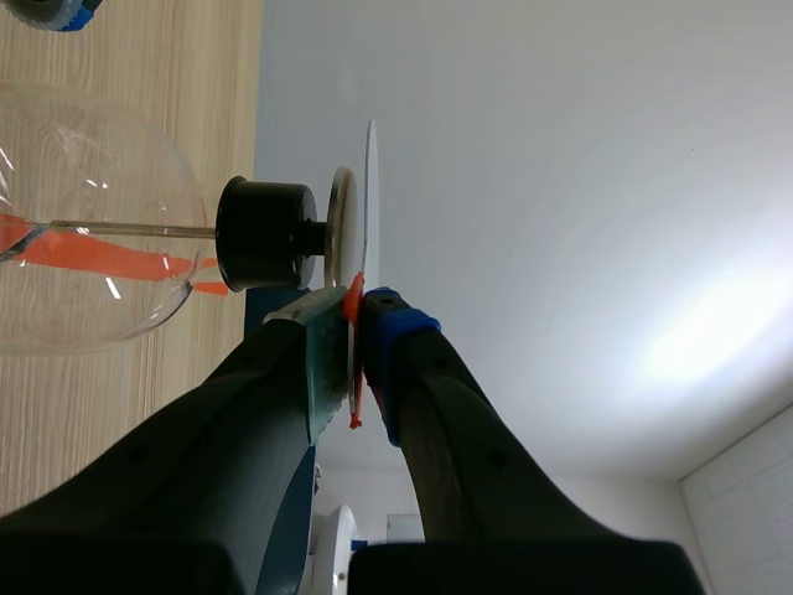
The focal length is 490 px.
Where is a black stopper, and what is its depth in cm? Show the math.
Pixel: (268, 232)
Endpoints: (216, 234), (325, 234)
Size in pixels = 325 - 216 = 109 px
Real size ≈ 3.3 cm
Distance = focal length · real size / size in pixels = 490 · 3.3 / 109 = 14.8 cm
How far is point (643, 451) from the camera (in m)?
2.341
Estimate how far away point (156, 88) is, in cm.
32.0
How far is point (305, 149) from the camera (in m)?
1.124
